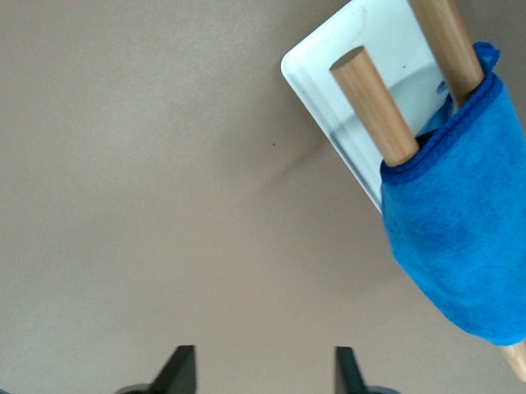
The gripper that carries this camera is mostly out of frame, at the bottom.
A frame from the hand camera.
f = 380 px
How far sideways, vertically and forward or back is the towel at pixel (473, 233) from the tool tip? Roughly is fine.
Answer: 100 mm right / 62 mm up / 22 mm forward.
